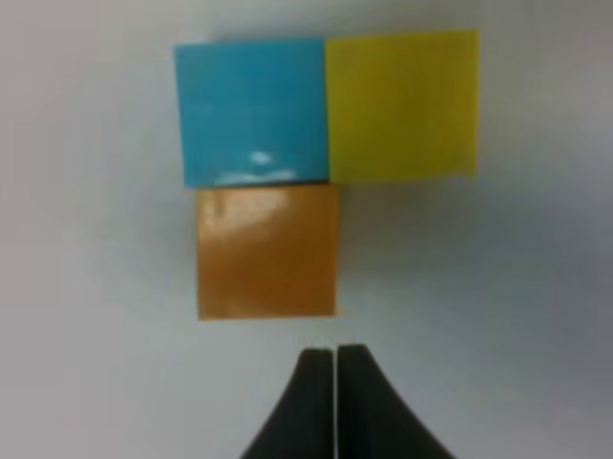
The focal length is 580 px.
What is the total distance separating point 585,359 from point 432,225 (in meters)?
0.071

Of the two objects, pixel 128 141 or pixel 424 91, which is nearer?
pixel 424 91

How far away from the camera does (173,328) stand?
0.214m

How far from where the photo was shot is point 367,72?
15.5 centimetres

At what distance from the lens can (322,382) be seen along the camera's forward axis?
9.9cm

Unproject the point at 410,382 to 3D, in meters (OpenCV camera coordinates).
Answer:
(0.037, 0.056, 0.215)

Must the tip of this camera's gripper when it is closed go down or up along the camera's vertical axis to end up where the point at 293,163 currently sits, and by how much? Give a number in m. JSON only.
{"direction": "up", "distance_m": 0.048}

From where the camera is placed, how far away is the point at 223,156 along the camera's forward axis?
0.528 ft

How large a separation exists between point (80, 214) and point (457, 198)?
0.436 ft

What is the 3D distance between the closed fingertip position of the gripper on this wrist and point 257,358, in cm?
9.9

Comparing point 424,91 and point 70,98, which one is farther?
point 70,98

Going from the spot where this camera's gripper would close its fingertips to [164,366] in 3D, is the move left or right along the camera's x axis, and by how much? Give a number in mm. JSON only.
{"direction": "left", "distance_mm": 56}

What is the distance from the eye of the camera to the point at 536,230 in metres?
0.201

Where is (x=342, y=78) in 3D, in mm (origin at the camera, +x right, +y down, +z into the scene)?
(9, -40, 156)

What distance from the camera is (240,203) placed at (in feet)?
0.525

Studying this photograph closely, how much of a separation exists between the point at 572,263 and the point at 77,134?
0.582 feet

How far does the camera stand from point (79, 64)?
20.4 centimetres

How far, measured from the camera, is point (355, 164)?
159 millimetres

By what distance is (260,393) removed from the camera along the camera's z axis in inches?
8.55

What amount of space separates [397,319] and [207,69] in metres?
0.111

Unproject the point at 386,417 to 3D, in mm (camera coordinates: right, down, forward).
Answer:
(12, 28, 88)

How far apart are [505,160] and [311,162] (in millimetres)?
76

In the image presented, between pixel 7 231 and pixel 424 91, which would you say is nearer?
pixel 424 91

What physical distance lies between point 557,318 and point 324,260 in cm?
9.6

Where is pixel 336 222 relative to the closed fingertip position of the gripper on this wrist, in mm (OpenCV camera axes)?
(5, -32, 40)
